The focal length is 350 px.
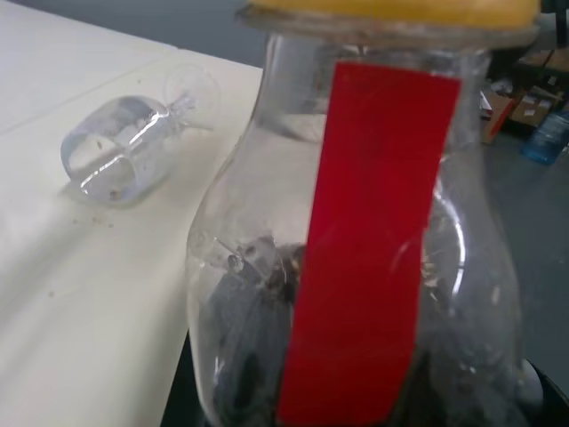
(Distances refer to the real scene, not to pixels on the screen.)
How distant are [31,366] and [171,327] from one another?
0.07 m

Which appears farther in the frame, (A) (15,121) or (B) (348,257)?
(A) (15,121)

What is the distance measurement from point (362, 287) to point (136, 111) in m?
0.22

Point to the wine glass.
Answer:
(125, 151)

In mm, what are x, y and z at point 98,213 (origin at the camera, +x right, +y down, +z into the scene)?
(-134, -2, 252)

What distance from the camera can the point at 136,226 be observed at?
250mm

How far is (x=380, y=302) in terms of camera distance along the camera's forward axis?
0.12 m

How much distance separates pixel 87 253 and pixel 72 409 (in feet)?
0.32

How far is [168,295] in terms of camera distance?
21.1 centimetres

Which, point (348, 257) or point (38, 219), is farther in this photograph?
point (38, 219)

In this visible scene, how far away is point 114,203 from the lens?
262 millimetres

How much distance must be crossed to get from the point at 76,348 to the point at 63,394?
0.02 metres

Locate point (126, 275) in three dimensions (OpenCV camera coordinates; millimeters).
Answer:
(-97, 37, 216)

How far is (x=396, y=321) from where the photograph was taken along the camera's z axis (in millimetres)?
115

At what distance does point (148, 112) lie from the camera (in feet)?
0.86

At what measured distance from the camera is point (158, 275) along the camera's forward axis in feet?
0.72

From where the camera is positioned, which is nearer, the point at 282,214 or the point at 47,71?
the point at 282,214

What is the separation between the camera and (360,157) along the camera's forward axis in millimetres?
111
